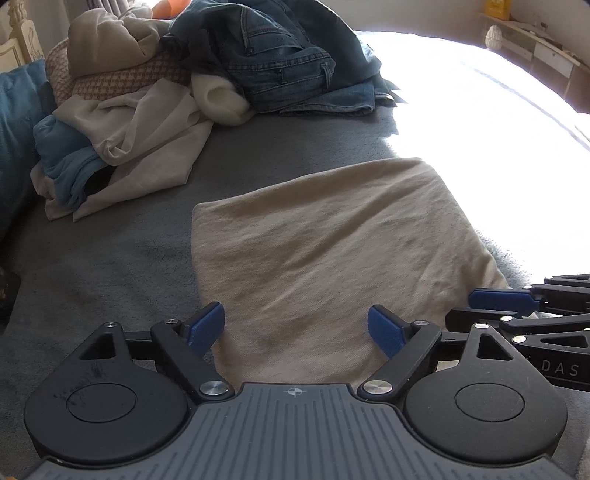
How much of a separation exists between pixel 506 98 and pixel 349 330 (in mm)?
649

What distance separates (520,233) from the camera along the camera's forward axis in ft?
0.726

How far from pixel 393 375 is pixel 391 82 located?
20.55 inches

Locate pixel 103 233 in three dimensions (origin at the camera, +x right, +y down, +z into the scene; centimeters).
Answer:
(-22.6, -1.2, 26.6)

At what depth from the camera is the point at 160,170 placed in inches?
11.54

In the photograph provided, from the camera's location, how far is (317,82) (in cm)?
36.3

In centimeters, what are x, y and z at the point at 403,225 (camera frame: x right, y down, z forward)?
(8.1, -1.4, 19.9)

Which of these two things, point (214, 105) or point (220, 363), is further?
point (214, 105)

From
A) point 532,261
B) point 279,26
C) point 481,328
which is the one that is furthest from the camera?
point 279,26

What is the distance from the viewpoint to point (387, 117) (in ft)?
1.124

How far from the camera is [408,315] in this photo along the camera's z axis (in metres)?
0.160

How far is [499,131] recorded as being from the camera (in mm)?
334

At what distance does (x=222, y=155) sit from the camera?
0.322m

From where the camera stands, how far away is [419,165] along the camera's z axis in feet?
0.784

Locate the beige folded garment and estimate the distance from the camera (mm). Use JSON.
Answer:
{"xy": [332, 240], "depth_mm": 192}

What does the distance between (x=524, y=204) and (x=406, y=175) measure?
0.571ft

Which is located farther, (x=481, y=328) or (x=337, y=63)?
(x=337, y=63)

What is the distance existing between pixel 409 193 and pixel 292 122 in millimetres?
208
